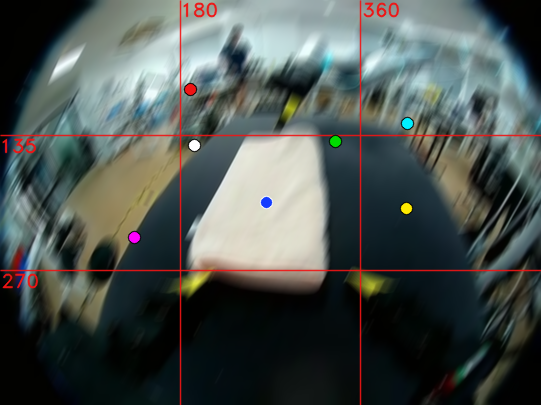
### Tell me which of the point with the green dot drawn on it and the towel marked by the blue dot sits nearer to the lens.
The towel marked by the blue dot

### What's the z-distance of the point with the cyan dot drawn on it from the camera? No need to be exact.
About 2534 millimeters

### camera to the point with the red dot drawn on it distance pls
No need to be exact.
About 2059 millimeters

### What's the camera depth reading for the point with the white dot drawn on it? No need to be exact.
About 2089 millimeters

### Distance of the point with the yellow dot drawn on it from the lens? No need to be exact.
About 276 millimeters

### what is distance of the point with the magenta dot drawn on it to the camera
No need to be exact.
About 260 millimeters

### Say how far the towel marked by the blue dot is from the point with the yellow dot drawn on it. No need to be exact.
About 259 millimeters

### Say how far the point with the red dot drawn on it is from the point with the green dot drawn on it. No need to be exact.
About 2743 millimeters

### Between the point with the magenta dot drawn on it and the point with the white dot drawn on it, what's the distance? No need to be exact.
About 2197 millimeters

